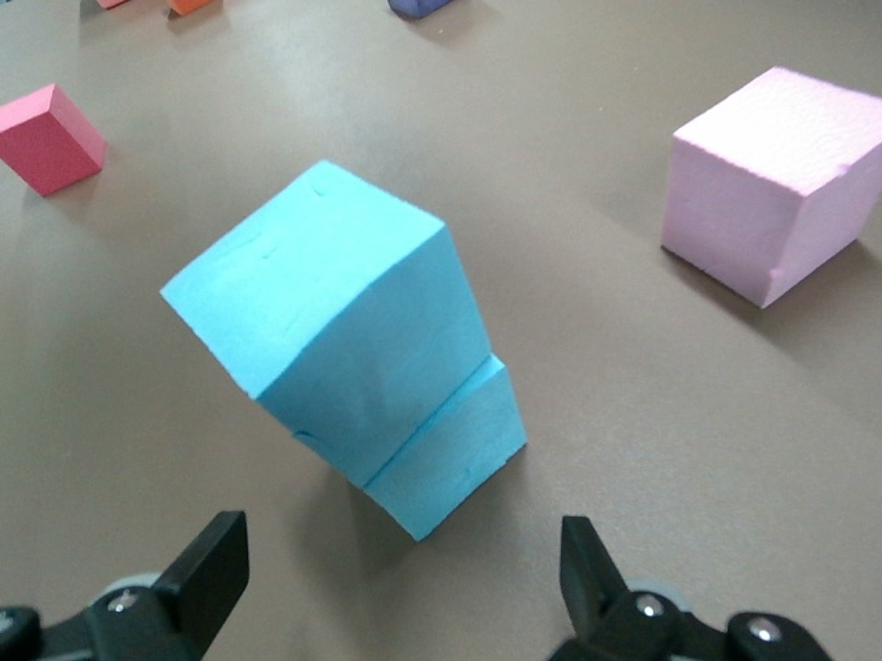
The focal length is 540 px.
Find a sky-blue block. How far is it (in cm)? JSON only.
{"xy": [332, 302], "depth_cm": 11.7}
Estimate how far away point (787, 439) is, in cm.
19.8
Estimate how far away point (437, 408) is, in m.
0.168
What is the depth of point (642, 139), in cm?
31.9
